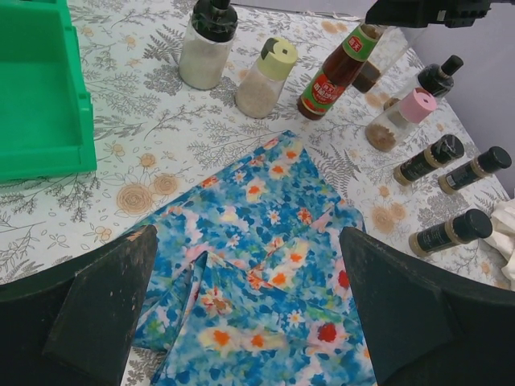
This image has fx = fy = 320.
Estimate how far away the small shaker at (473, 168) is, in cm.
53.3
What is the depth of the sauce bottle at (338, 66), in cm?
45.7
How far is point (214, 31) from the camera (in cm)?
39.2
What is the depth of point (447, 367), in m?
0.070
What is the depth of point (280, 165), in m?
0.457
